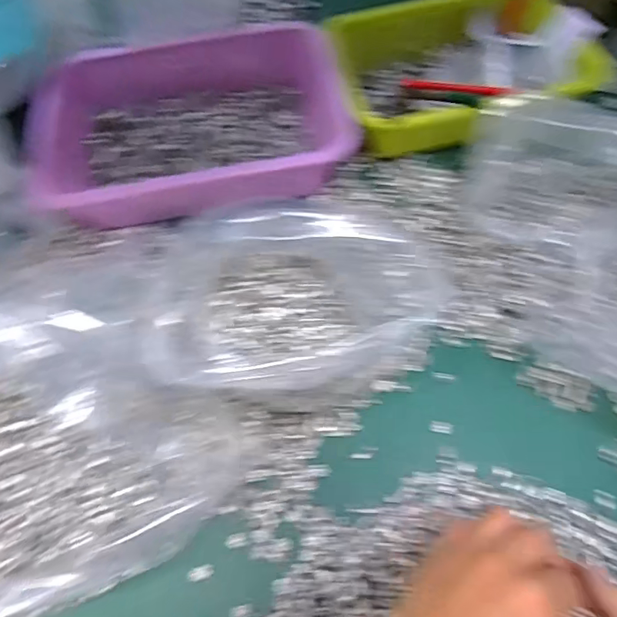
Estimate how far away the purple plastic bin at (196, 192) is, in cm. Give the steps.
Edge pixels: (27, 149), (350, 104)
Actual size ~ 34.5 cm
Size in the image = sqrt((350 - 27)**2 + (149 - 104)**2) = 326 px
Focal length ~ 510 px
Depth = focal length * actual size / size in the image = 510 * 34.5 / 326 = 54.0 cm
